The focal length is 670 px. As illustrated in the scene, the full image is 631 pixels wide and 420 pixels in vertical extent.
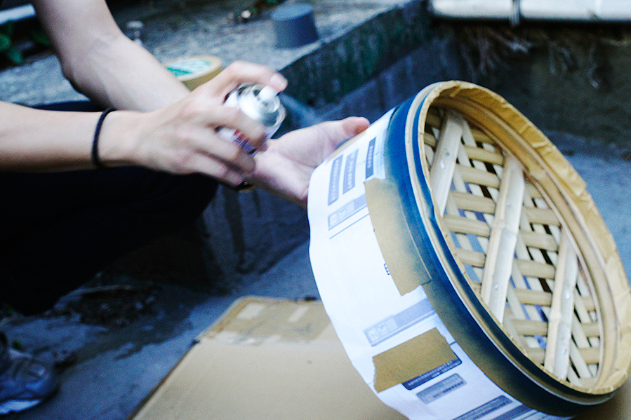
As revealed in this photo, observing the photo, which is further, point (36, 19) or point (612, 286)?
point (36, 19)

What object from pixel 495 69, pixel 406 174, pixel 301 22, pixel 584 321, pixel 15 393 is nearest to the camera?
pixel 406 174

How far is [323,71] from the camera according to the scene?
6.09 feet

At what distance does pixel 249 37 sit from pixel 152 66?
0.92 meters

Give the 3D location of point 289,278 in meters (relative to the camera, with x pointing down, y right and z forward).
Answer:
(0.18, -0.07, 1.78)

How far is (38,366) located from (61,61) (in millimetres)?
625

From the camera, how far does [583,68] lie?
6.80ft

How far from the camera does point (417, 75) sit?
221cm

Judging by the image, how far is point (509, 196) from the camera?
1022 millimetres

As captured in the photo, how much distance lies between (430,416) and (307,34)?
4.12ft

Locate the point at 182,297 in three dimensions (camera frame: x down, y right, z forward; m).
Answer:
(0.23, -0.35, 1.76)

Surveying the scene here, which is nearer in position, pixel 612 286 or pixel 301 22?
pixel 612 286

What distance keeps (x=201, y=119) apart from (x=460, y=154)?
394 mm

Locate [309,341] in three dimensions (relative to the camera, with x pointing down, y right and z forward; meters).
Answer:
(0.24, -0.01, 1.22)

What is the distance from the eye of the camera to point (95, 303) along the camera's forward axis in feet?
5.79

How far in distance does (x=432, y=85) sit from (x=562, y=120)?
1483 mm

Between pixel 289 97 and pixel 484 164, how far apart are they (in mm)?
818

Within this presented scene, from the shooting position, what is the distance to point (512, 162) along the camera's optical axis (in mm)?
1063

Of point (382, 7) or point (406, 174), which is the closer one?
point (406, 174)

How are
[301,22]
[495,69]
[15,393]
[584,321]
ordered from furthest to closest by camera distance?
[495,69] → [301,22] → [15,393] → [584,321]

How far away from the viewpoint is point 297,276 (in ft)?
5.84

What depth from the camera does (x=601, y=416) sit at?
92 cm

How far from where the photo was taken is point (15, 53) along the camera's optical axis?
216 centimetres
